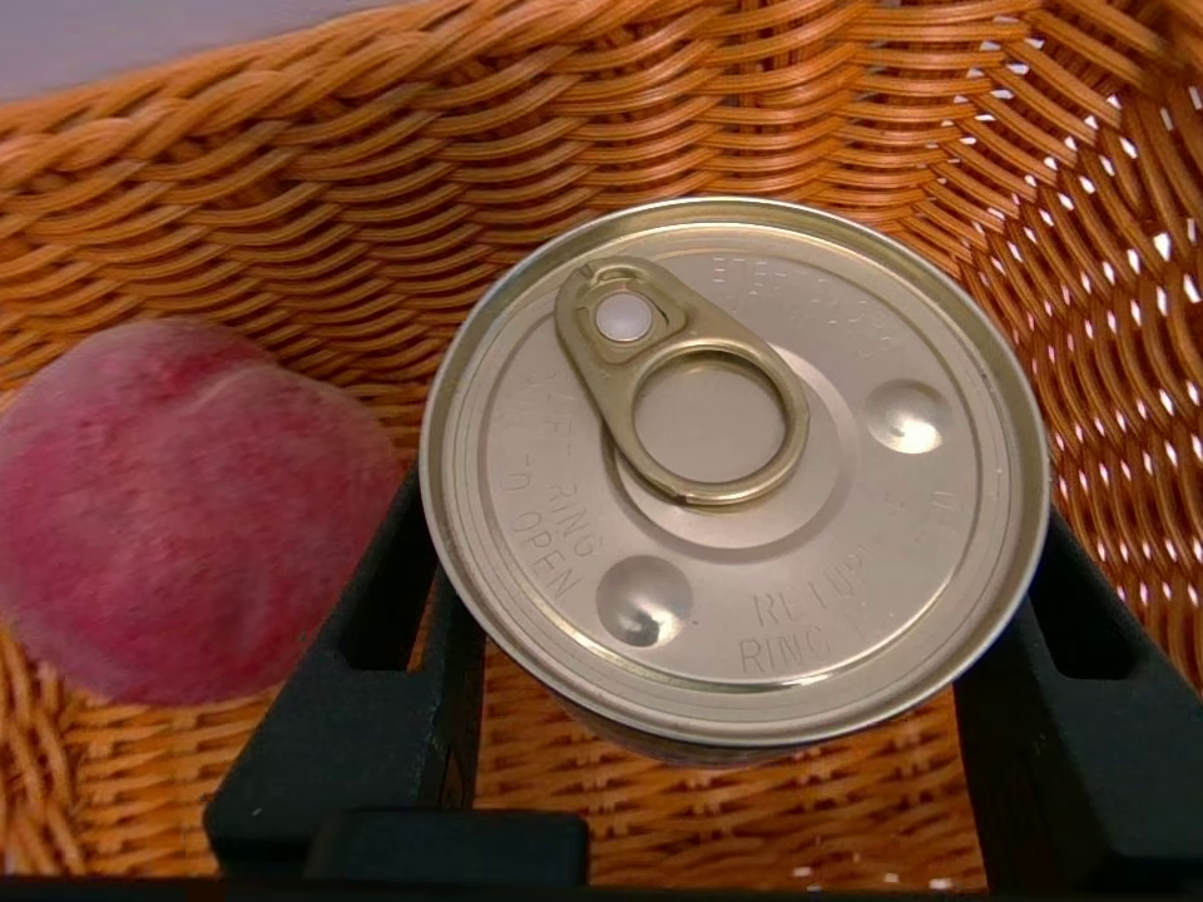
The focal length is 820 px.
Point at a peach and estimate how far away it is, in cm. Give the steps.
Location: (182, 508)
Endpoints: (72, 682), (257, 348)
Size in pixels = √((257 − 72)² + (682 − 348)²) = 382 px
Actual size ≈ 6.7 cm
Depth = focal length × actual size ÷ size in pixels = 820 × 6.7 ÷ 382 = 14.4 cm
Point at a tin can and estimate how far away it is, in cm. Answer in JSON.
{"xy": [734, 469], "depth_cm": 8.6}
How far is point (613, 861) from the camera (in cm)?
18.2
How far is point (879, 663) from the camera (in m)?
0.079
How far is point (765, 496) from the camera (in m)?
0.086
